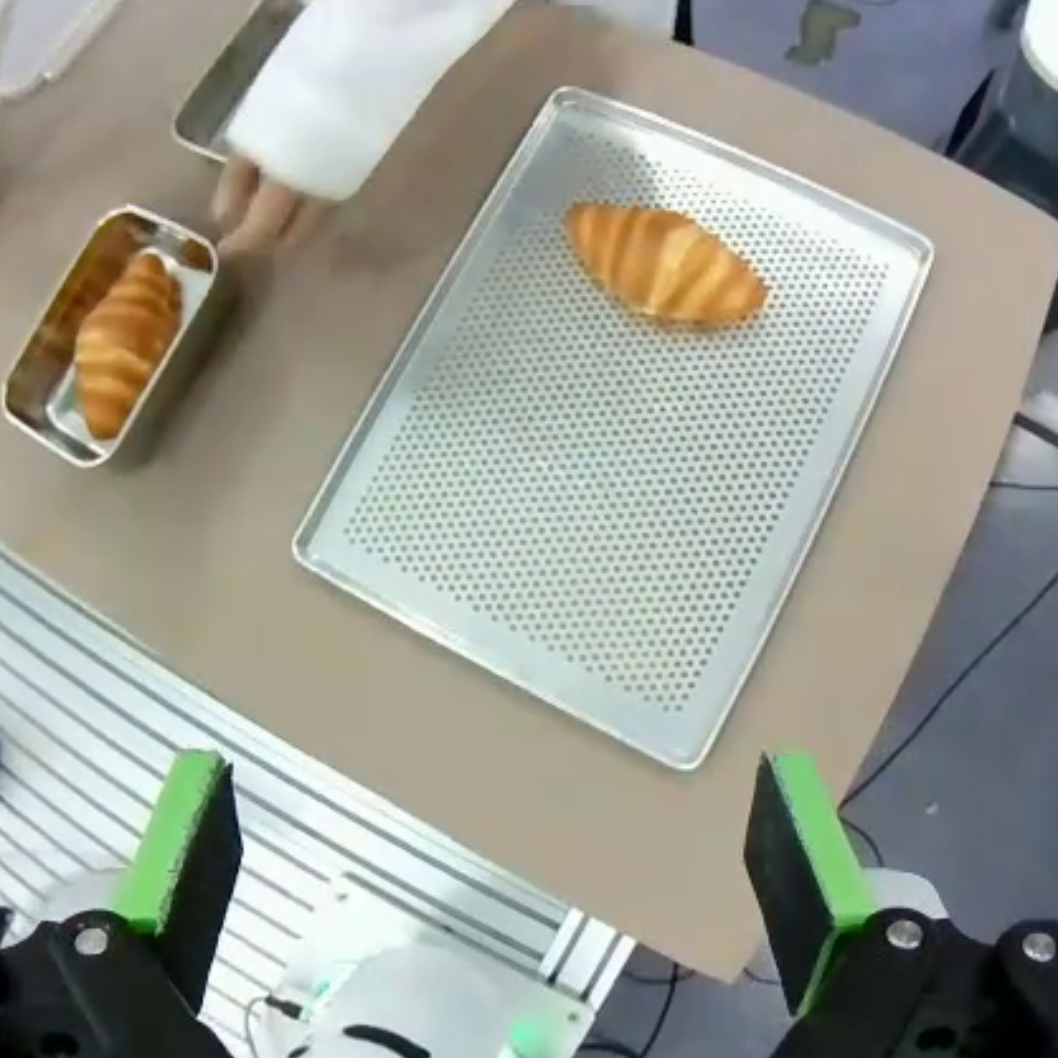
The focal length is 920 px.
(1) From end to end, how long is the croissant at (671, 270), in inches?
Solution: About 5.7 inches, I think.
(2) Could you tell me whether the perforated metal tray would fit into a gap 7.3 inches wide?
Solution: No.
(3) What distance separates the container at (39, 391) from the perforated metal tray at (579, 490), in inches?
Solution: Roughly 16.6 inches in a straight line.
